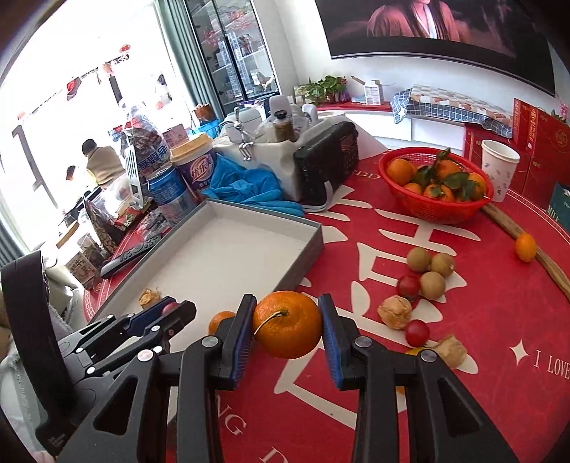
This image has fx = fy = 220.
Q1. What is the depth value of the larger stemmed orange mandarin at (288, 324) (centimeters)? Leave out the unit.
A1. 9.5

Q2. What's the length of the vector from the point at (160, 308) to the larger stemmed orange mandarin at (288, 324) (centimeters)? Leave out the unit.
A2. 13.9

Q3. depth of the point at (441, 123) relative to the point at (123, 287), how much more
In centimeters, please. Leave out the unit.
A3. 75.1

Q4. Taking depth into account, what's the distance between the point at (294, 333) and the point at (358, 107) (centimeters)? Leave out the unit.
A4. 167.0

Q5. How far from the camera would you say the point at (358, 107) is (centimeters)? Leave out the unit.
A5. 130.9

